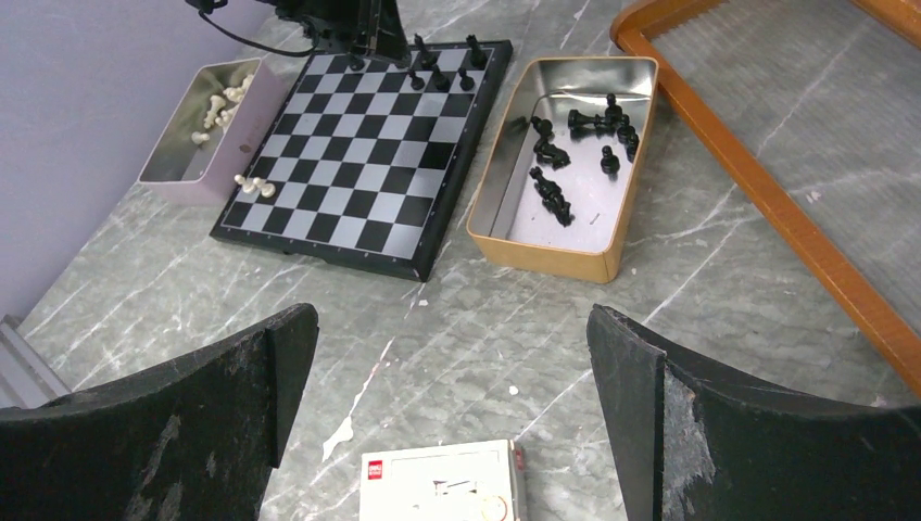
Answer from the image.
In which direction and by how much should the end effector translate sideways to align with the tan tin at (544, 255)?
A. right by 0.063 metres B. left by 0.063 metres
A.

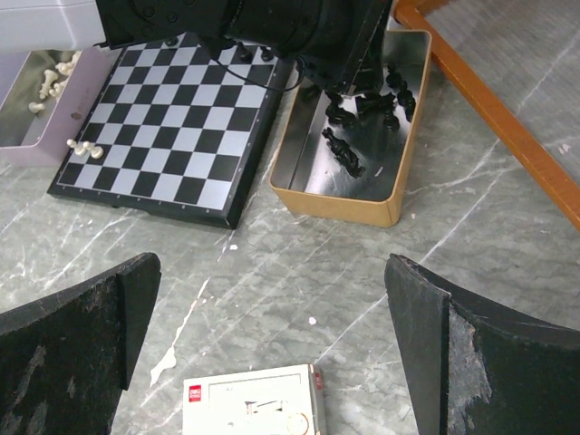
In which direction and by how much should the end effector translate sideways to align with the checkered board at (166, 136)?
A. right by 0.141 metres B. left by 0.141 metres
B.

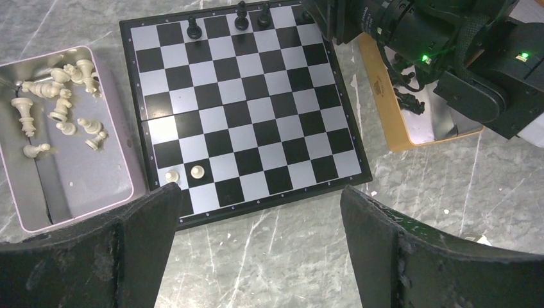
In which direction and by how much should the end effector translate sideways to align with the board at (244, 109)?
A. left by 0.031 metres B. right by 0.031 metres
A.

